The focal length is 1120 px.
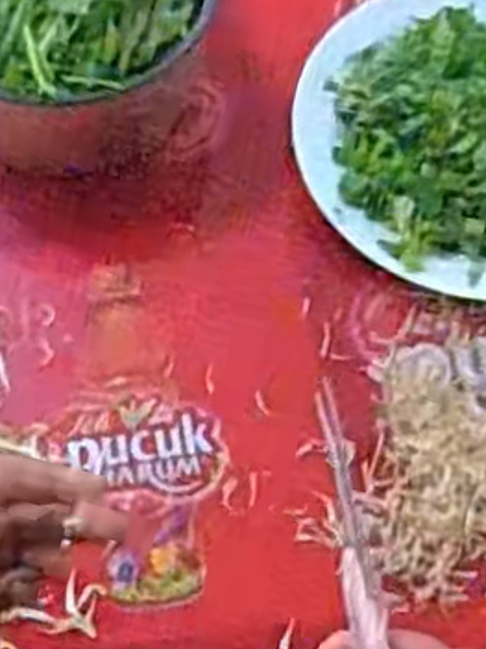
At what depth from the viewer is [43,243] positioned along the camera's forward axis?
2.176 ft

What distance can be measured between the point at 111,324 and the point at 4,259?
76mm

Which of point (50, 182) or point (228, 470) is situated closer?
point (228, 470)

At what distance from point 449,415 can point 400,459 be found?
0.039 m

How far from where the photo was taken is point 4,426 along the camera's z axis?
23.90 inches

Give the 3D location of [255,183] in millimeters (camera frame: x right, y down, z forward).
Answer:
(8, -87, 698)

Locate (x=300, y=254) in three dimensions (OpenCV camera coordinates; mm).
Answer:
(33, -42, 679)

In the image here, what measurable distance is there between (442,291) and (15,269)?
9.65 inches

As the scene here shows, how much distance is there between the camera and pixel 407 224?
2.145ft

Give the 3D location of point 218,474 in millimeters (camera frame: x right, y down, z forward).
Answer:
(-14, 81, 616)

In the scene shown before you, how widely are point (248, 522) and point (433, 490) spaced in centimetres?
9.9

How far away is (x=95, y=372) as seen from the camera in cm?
63.4

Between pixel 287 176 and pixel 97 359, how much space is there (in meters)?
0.169

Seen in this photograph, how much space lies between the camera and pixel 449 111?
0.648 metres

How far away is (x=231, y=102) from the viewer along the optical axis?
71.8 cm

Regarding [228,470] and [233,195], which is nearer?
[228,470]

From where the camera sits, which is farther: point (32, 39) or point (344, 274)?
point (344, 274)

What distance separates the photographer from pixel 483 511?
614 millimetres

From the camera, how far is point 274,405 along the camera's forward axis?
630 millimetres

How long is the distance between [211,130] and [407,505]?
0.861ft

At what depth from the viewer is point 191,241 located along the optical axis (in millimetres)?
679
